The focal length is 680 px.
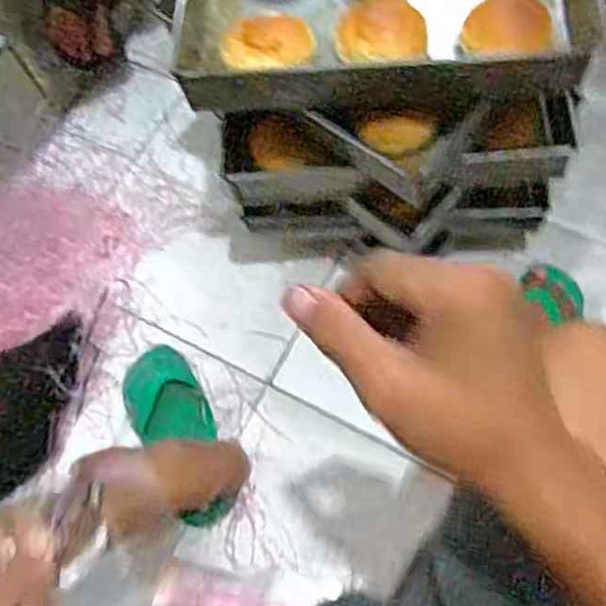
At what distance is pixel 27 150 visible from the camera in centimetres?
119.3

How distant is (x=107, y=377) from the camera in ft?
3.382

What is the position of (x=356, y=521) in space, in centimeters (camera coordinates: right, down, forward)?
(7.1, 28.1, 89.8)

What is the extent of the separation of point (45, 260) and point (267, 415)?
0.431 meters

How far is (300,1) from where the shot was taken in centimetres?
78.4

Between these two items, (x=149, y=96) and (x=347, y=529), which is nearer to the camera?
(x=347, y=529)

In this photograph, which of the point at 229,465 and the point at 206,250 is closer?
the point at 229,465

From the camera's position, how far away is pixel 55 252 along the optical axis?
1.089m

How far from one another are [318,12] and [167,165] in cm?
49.2

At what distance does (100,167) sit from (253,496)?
629 millimetres

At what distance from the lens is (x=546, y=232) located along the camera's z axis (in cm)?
102.1

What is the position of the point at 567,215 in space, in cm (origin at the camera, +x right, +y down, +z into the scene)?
(41.5, -13.7, 102.9)

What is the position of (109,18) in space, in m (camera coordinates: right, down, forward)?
(-0.347, -0.513, 1.206)

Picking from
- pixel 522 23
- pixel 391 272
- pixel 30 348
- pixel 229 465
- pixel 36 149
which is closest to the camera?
pixel 391 272

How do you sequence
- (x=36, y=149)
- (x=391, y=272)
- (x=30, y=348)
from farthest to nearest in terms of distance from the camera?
(x=36, y=149) → (x=30, y=348) → (x=391, y=272)

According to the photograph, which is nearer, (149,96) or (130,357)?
(130,357)

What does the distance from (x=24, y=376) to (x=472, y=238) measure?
670 mm

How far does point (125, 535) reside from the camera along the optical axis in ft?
2.508

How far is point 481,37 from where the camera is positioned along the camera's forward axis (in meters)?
0.695

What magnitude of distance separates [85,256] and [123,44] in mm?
423

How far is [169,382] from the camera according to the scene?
0.969m

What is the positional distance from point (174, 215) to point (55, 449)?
1.305ft

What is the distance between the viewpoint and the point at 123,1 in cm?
119.8
